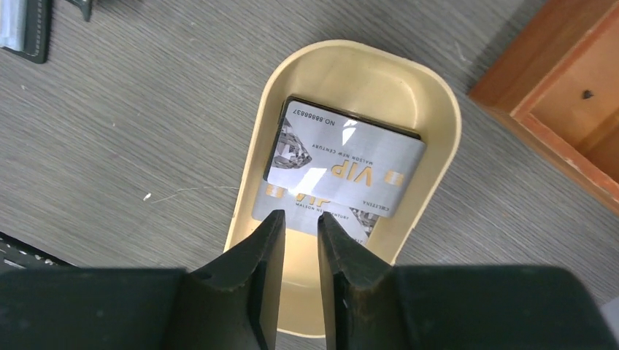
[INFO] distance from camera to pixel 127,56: 0.18 m
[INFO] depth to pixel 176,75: 0.19 m
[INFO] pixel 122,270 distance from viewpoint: 0.03 m
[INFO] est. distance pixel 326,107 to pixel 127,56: 0.12 m
